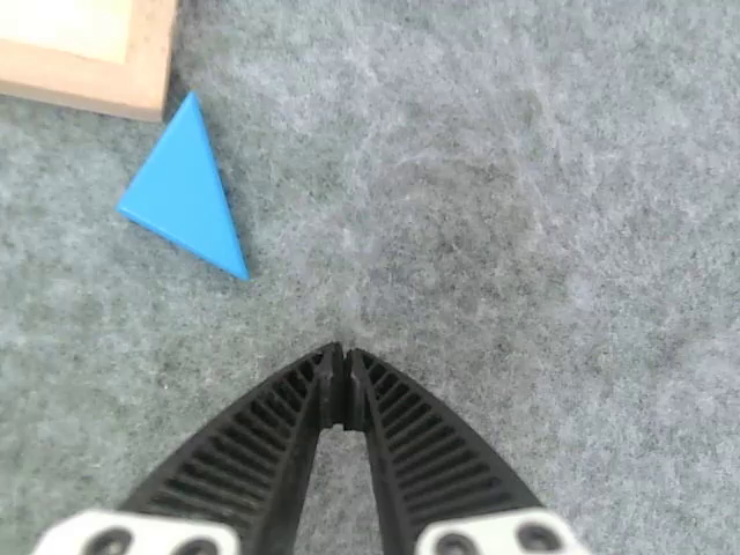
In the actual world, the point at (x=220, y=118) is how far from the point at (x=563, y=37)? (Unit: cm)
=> 12 cm.
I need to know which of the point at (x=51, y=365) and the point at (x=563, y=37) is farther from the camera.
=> The point at (x=563, y=37).
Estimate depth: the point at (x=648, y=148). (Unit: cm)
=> 19 cm.
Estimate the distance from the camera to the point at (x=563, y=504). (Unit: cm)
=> 17 cm.
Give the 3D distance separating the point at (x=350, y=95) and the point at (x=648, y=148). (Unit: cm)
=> 11 cm.
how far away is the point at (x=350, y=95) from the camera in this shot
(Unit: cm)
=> 16 cm.
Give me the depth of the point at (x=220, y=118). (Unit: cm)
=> 14 cm.
